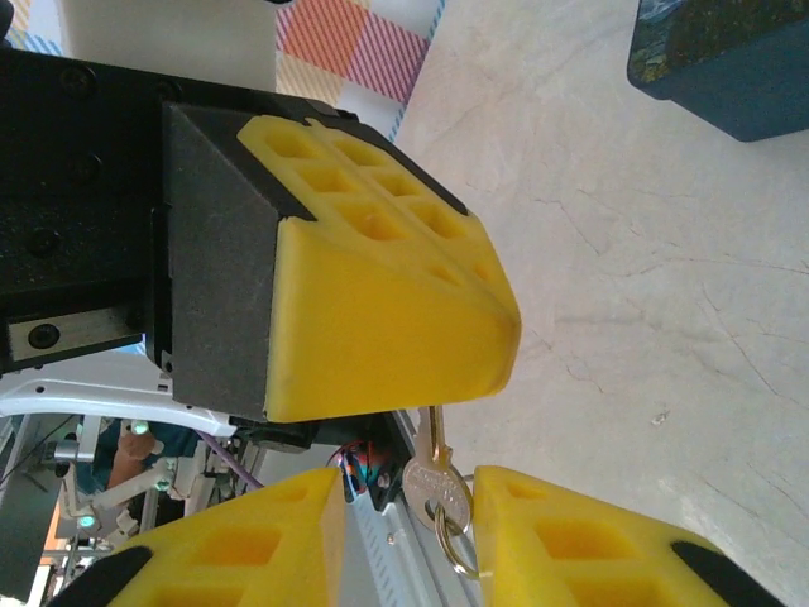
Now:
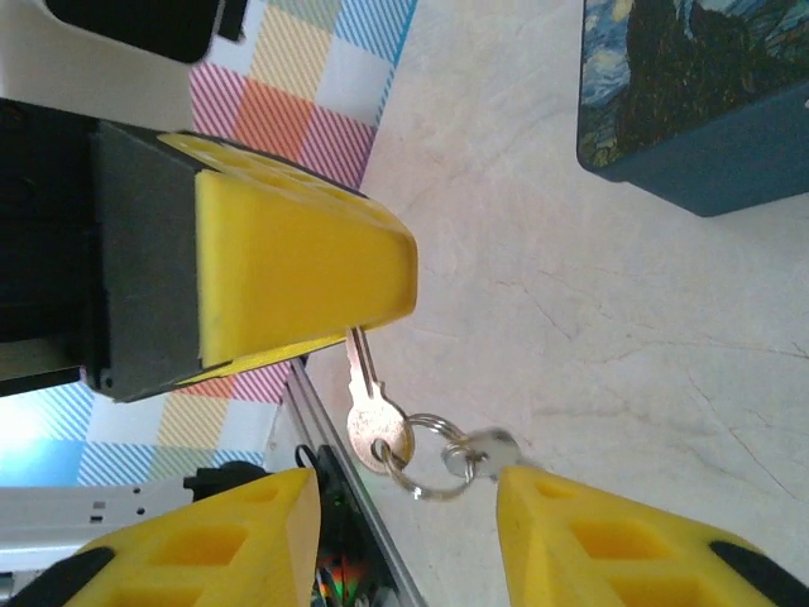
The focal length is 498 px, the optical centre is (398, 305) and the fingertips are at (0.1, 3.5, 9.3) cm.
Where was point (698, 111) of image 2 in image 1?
[746, 29]
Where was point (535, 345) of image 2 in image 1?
[565, 260]
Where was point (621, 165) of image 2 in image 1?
[667, 81]
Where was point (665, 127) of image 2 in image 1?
[713, 44]
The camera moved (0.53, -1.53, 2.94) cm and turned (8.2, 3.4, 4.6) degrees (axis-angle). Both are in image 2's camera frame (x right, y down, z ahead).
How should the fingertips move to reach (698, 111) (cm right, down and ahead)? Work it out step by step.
Same point in image 1: (746, 29)
Lens distortion: small
Without the rotation = (746, 29) rotated by (-8.2, -3.4, -4.6) degrees = (665, 101)
Parallax in x = 665 - 698 = -33 px
Pixels from centre = 665 - 398 = 267 px
Depth = (focal length × move right - pixels from centre × move ahead) / parallax = (498 × 0.53 - 267 × 2.94) / (-33) = (263.94 - 784.98) / (-33) = -521.04 / (-33) = 15.8 cm
Right of the camera = (x - centre x) × depth / focal length = (698 - 398) × 15.8 / 498 = 9.5 cm
Down from the camera = (y - centre y) × depth / focal length = (111 - 305) × 15.8 / 498 = -6.2 cm
From the fingertips = (right, down, depth) - fingertips = (9.5, -6.2, 15.8) - (0.1, 3.5, 9.3) = (9.4, -9.7, 6.5) cm
Between the fingers? no
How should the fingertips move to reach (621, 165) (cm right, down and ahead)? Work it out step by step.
Same point in image 1: (667, 81)
Lens distortion: small
Without the rotation = (667, 81) rotated by (-8.2, -3.4, -4.6) degrees = (603, 149)
Parallax in x = 603 - 621 = -18 px
Pixels from centre = 603 - 398 = 205 px
Depth = (focal length × move right - pixels from centre × move ahead) / parallax = (498 × 0.53 - 205 × 2.94) / (-18) = (263.94 - 602.7) / (-18) = -338.76 / (-18) = 18.8 cm
Right of the camera = (x - centre x) × depth / focal length = (621 - 398) × 18.8 / 498 = 8.4 cm
Down from the camera = (y - centre y) × depth / focal length = (165 - 305) × 18.8 / 498 = -5.3 cm
From the fingertips = (right, down, depth) - fingertips = (8.4, -5.3, 18.8) - (0.1, 3.5, 9.3) = (8.3, -8.8, 9.5) cm
Between the fingers? no
